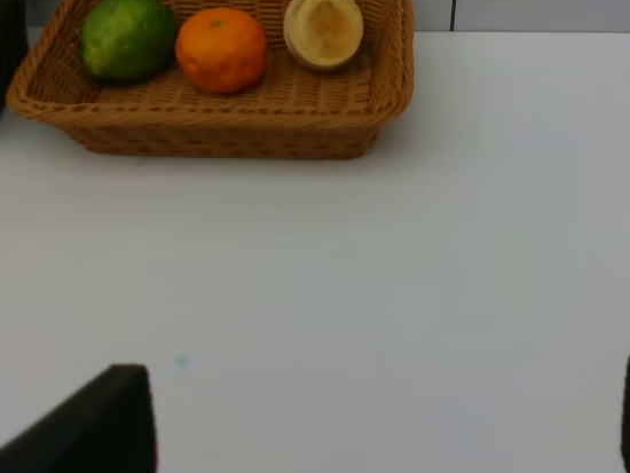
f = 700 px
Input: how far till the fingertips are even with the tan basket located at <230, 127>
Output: about 42.9 cm
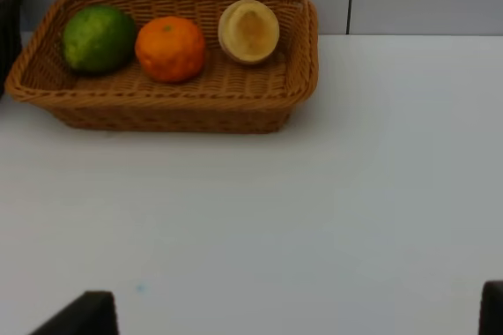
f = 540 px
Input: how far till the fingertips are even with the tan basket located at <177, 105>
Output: about 42.4 cm
